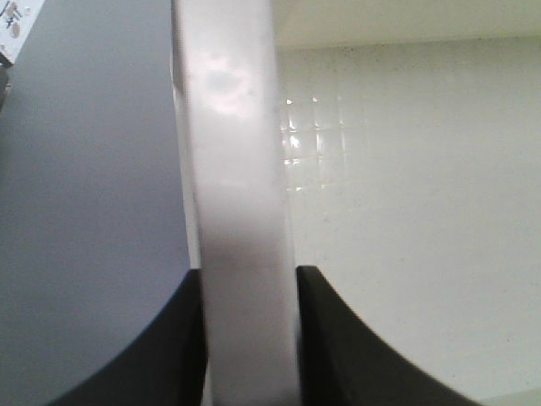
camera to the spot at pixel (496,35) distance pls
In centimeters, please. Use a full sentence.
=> The range from the camera to the spot at pixel (496,35) is 31.7 centimeters.
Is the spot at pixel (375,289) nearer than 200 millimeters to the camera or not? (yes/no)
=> no
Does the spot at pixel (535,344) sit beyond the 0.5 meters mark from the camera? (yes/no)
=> no
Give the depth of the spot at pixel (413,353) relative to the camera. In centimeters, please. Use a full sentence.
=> The distance from the camera to the spot at pixel (413,353) is 29.1 centimeters.
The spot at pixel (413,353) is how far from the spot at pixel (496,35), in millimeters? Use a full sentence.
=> The direct distance between the spot at pixel (496,35) and the spot at pixel (413,353) works out to 222 millimeters.
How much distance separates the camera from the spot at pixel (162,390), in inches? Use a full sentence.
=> The distance from the camera to the spot at pixel (162,390) is 2.7 inches.
